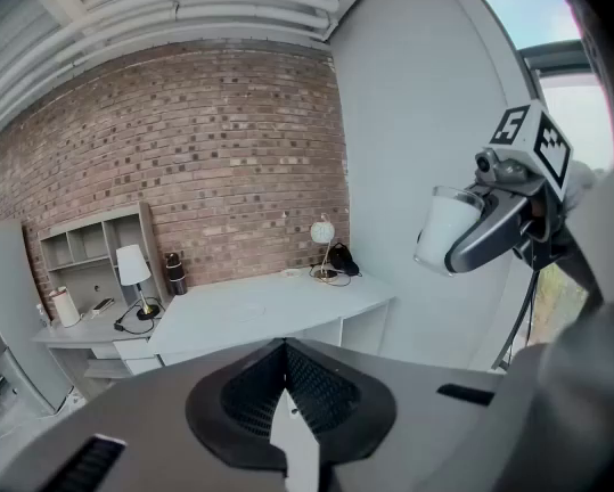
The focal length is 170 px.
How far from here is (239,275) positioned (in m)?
1.062

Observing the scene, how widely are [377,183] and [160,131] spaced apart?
1.362m

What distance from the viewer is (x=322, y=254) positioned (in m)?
1.315

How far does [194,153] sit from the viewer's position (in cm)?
82.1

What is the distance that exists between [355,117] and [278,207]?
2.827 feet

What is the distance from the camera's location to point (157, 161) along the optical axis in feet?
2.398

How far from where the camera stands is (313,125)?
3.659ft

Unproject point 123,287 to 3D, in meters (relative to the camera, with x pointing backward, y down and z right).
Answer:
(-0.645, 0.223, -1.036)

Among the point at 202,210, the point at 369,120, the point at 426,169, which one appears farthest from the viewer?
the point at 369,120

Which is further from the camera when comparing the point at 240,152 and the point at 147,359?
the point at 240,152

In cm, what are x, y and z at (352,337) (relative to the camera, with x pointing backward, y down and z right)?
(-112.3, 64.1, 33.5)

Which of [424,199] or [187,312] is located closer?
[187,312]

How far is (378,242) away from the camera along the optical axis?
1.110 meters

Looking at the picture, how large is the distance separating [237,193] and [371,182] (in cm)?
85.8

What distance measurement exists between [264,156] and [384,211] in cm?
81.4

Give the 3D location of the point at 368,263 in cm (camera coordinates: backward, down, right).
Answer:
(-121.3, 12.2, 44.0)

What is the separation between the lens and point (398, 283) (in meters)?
0.983

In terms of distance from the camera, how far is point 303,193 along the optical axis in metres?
1.164

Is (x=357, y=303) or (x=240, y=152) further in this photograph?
(x=240, y=152)

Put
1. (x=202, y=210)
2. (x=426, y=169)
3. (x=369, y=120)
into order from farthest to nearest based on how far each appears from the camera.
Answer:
1. (x=369, y=120)
2. (x=202, y=210)
3. (x=426, y=169)

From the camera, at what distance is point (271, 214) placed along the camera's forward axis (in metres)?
1.093

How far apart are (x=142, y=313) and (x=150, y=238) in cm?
41.9

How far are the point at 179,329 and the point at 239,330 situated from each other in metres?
0.262
